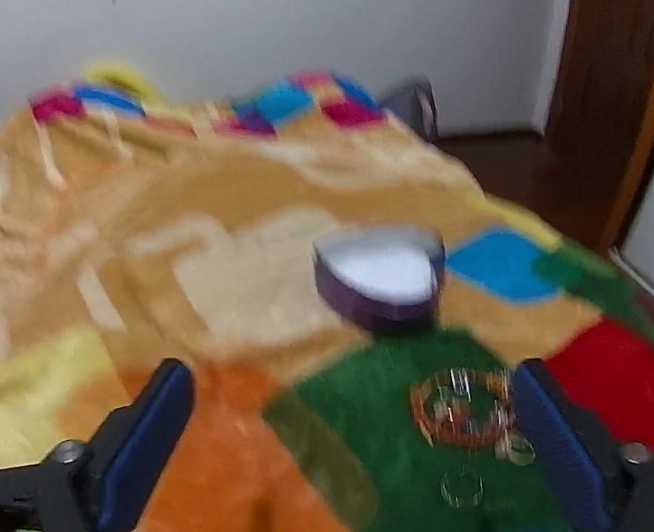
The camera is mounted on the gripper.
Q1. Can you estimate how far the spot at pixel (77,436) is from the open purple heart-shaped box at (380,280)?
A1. 22.0 centimeters

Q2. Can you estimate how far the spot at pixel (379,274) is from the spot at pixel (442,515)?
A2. 17.5 centimeters

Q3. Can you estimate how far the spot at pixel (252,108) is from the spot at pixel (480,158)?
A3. 138.7 centimeters

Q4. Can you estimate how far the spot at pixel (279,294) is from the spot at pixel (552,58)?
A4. 215.5 centimeters

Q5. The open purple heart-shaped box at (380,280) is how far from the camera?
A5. 29.9 centimeters

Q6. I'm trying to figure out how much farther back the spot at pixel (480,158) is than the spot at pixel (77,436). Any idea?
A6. 168.8 centimeters

